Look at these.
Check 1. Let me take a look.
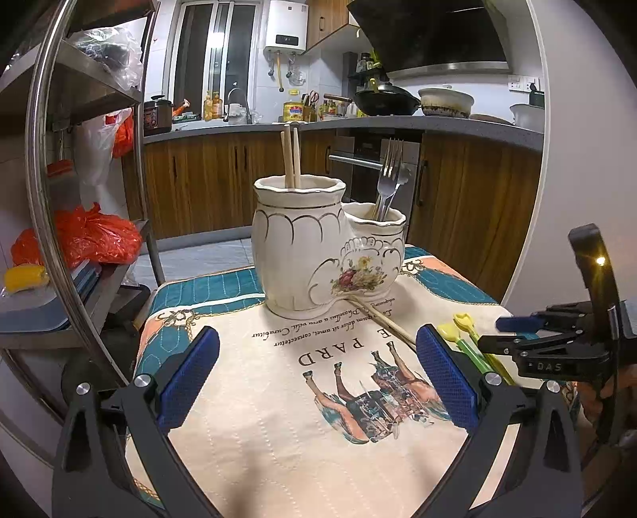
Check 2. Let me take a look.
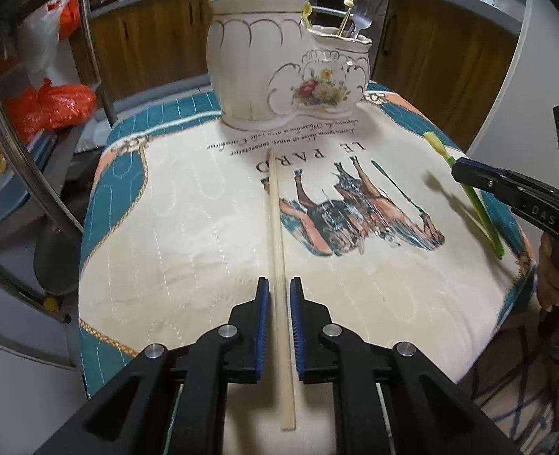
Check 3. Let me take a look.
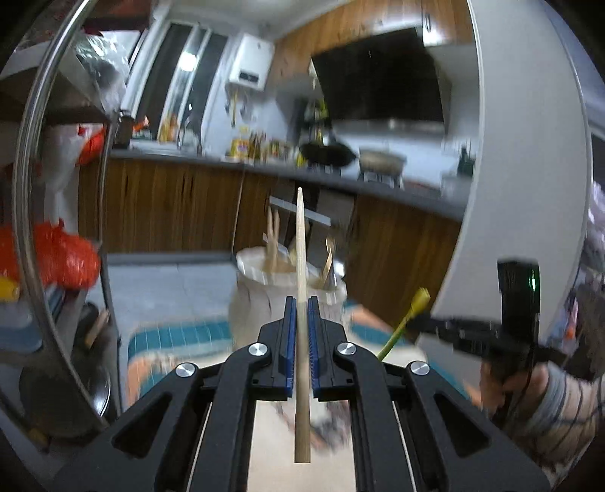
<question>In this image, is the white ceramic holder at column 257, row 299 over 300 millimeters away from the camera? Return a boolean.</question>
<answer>False</answer>
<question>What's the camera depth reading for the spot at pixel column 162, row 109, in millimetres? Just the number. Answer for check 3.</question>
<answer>1566</answer>
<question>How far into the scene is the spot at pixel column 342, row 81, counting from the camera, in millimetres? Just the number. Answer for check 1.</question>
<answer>1663</answer>
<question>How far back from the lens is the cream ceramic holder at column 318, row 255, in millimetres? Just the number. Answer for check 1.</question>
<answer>210</answer>
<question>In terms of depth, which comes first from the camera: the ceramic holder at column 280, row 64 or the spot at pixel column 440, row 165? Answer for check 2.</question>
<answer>ceramic holder at column 280, row 64</answer>
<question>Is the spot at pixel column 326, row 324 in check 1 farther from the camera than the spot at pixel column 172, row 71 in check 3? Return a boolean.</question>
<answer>False</answer>
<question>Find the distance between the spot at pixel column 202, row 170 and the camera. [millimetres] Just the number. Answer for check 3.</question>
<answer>1429</answer>
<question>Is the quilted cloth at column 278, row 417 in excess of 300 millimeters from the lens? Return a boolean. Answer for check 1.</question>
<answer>False</answer>
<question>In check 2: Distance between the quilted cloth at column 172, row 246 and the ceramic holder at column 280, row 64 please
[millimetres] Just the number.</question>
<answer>158</answer>
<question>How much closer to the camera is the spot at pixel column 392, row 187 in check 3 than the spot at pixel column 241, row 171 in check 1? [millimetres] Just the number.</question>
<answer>797</answer>
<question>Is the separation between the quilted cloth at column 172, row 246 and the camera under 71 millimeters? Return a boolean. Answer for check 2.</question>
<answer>False</answer>
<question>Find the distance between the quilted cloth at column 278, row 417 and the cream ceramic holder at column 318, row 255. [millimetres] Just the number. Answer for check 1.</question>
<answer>135</answer>
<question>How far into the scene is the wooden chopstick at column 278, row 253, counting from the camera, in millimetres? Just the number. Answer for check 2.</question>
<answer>145</answer>
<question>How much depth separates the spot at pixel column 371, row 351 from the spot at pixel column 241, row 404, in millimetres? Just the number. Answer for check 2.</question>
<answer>24</answer>
